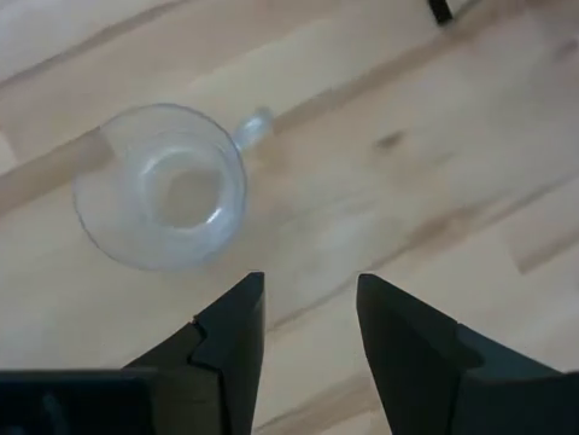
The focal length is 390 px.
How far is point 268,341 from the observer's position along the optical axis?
0.28m

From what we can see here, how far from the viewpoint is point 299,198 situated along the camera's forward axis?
0.28 metres

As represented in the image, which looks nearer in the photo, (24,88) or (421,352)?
(421,352)

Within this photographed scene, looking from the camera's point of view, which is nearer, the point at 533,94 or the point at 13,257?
the point at 13,257

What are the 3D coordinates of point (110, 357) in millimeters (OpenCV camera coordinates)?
(-121, 94, 258)

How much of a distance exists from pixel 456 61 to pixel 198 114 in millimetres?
203

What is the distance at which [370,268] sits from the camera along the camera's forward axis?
0.29 meters

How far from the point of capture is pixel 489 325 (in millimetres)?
310

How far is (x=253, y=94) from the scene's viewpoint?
0.28 meters

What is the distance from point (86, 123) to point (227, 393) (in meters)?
0.25

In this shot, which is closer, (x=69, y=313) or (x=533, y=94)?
(x=69, y=313)

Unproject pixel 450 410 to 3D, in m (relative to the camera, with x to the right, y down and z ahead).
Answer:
(0.025, 0.030, 0.061)

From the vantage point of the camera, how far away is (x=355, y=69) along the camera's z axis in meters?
0.29

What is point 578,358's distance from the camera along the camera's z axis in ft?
1.06

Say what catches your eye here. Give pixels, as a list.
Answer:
- glass (164,185)

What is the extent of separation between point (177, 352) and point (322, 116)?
0.815 feet

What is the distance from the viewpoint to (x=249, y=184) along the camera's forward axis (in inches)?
10.91

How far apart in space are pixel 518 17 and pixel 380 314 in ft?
1.10
